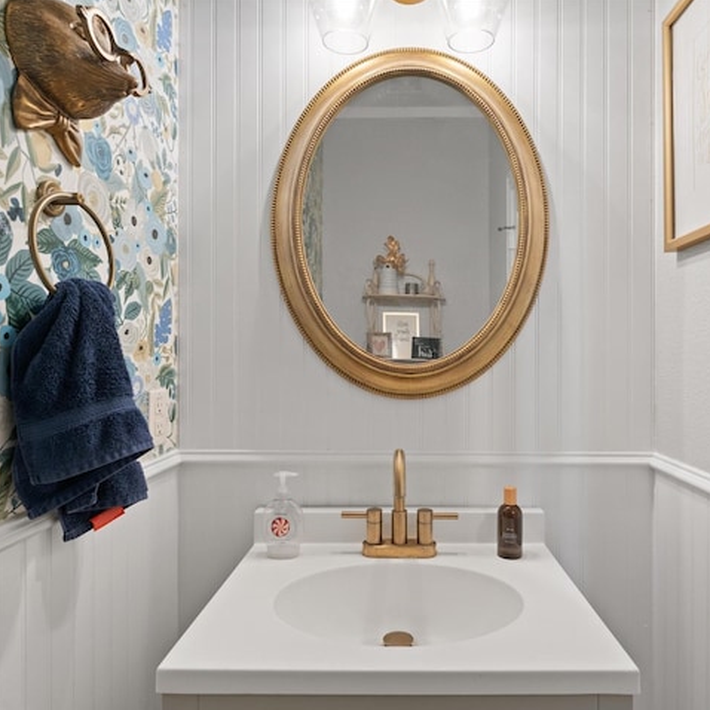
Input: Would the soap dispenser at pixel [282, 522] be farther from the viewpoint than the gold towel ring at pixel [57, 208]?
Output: Yes
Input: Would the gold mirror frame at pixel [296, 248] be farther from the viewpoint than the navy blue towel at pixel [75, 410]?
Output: Yes
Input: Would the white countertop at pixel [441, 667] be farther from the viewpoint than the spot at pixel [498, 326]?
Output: No
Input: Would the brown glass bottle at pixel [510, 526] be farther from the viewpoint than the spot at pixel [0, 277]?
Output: Yes
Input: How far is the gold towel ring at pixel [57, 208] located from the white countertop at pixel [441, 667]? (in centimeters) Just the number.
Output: 86.9
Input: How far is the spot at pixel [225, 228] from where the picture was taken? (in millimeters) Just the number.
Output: 1721
